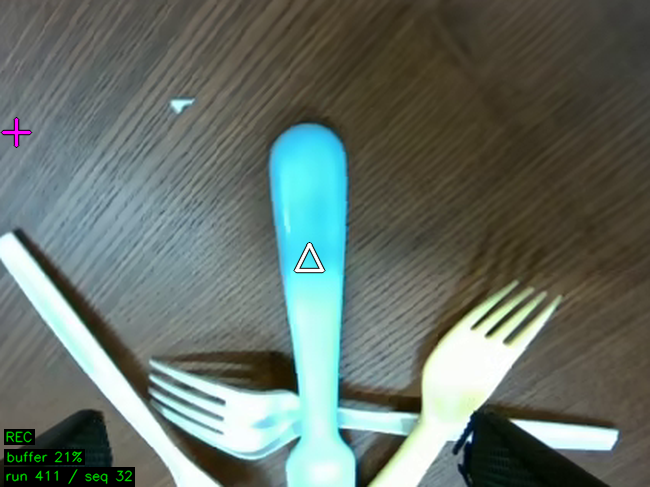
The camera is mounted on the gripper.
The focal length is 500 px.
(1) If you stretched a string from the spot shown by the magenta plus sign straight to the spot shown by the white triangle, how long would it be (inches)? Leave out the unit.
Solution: 3.8
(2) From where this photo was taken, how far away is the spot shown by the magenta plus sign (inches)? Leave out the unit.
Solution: 5.7
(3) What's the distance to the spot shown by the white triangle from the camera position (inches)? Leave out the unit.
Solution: 5.8
